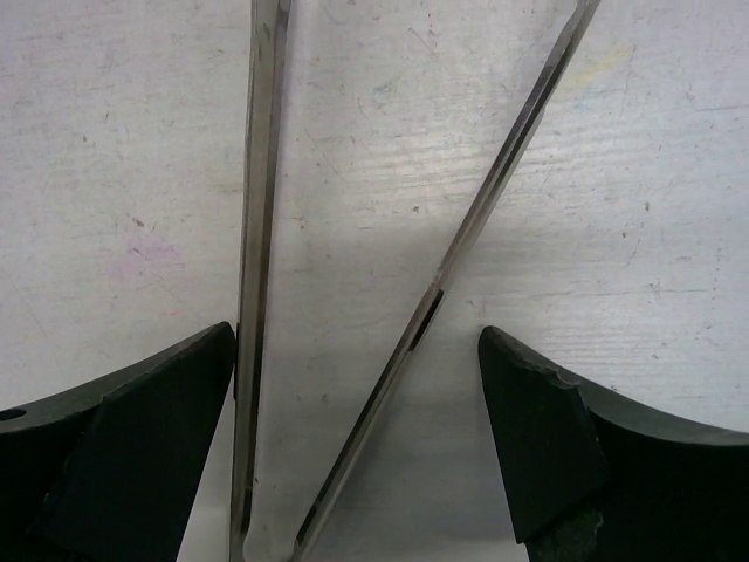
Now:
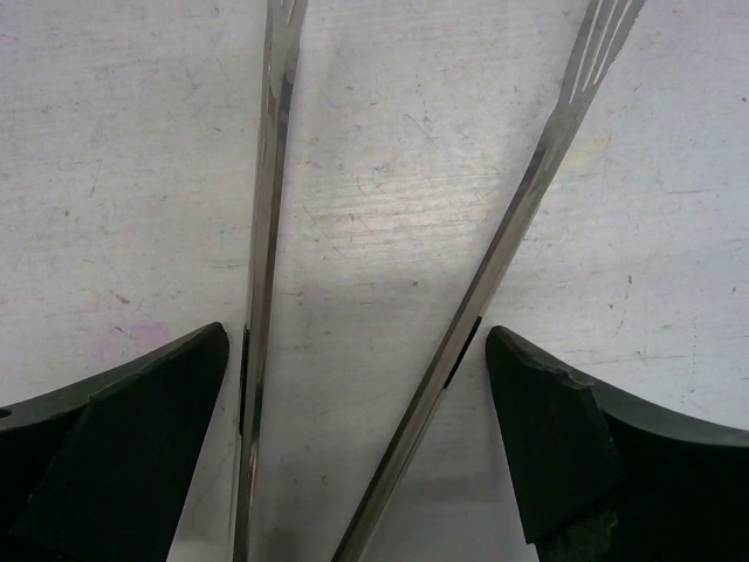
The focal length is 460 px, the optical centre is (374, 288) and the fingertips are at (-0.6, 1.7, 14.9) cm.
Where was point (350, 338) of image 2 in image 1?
[350, 262]
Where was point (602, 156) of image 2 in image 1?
[623, 69]
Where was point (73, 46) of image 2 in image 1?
out of view
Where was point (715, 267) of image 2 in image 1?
[747, 194]
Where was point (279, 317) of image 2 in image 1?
[281, 242]
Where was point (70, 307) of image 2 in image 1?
[93, 229]
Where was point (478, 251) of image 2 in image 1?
[481, 176]
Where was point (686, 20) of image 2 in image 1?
out of view
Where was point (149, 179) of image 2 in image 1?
[157, 104]
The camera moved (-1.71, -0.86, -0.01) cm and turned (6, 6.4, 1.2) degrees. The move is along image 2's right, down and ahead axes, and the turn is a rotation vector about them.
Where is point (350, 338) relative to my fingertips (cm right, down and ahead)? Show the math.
Same point in image 1: (350, 262)
Lens distortion: small
With the camera's turn undone = (350, 262) rotated by (-6, -6.4, -1.2) degrees = (298, 311)
Disparity in x = 298 − 350 = -52 px
Pixels from centre = 298 − 374 = -76 px
Depth = (focal length × move right − pixels from centre × move ahead) / disparity = (460 × (-1.71) − (-76) × (-0.01)) / (-52) = (-786.6 − 0.76) / (-52) = -787.36 / (-52) = 15.1 cm
Right of the camera = (x − centre x) × depth / focal length = (350 − 374) × 15.1 / 460 = -0.8 cm
Down from the camera = (y − centre y) × depth / focal length = (338 − 288) × 15.1 / 460 = 1.6 cm
From the fingertips = (right, down, depth) − fingertips = (-0.8, 1.6, 15.1) − (-0.6, 1.7, 14.9) = (-0.2, -0.1, 0.2) cm
Would closing now pinch that exact spot? yes
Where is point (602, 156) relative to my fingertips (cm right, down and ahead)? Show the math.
Same point in image 1: (623, 69)
Lens distortion: small
With the camera's turn undone = (623, 69) rotated by (-6, -6.4, -1.2) degrees = (548, 130)
Disparity in x = 548 − 602 = -54 px
Pixels from centre = 548 − 374 = 174 px
Depth = (focal length × move right − pixels from centre × move ahead) / disparity = (460 × (-1.71) − 174 × (-0.01)) / (-54) = (-786.6 − (-1.74)) / (-54) = -784.86 / (-54) = 14.5 cm
Right of the camera = (x − centre x) × depth / focal length = (602 − 374) × 14.5 / 460 = 7.2 cm
Down from the camera = (y − centre y) × depth / focal length = (156 − 288) × 14.5 / 460 = -4.2 cm
From the fingertips = (right, down, depth) − fingertips = (7.2, -4.2, 14.5) − (-0.6, 1.7, 14.9) = (7.8, -5.9, -0.4) cm
Would closing now pinch that exact spot? no
